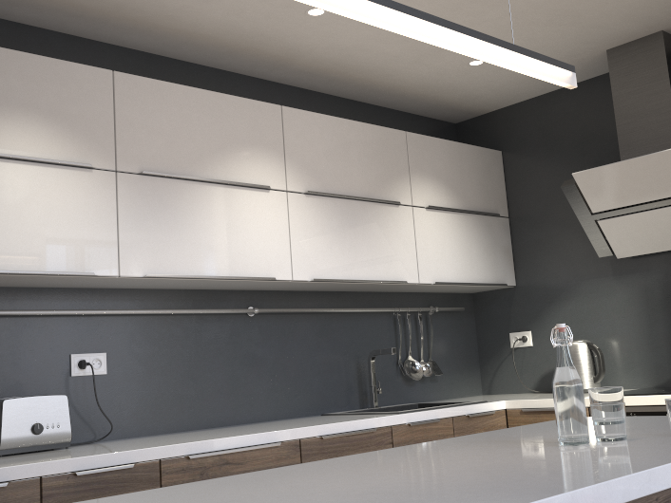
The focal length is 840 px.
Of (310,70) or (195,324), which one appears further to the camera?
(310,70)

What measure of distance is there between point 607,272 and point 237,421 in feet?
6.74

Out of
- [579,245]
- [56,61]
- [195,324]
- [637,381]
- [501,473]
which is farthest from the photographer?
[579,245]

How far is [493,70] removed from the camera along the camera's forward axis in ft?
14.0

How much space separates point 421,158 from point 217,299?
1.35 metres

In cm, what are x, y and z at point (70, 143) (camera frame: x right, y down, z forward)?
(-96, -39, 306)

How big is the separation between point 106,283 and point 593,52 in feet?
8.37

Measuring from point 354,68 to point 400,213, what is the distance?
2.45 feet

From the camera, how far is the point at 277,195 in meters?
3.68

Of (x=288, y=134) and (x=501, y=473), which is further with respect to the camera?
(x=288, y=134)

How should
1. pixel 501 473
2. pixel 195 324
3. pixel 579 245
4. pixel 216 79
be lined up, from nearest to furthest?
pixel 501 473 → pixel 195 324 → pixel 216 79 → pixel 579 245

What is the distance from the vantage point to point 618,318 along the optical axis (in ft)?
14.1

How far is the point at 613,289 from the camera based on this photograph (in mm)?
4333

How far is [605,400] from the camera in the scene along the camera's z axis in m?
1.87

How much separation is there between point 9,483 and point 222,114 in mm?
1715

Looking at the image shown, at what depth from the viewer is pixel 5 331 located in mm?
3119

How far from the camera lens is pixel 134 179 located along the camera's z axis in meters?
3.21

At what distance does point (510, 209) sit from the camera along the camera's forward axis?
190 inches

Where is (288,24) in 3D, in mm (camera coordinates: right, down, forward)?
(-197, -954, 3518)

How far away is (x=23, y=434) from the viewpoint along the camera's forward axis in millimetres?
2930

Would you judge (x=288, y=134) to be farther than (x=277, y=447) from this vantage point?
Yes

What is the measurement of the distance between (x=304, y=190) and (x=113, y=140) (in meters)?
0.94

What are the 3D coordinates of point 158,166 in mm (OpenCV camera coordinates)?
(-690, -332, 3291)
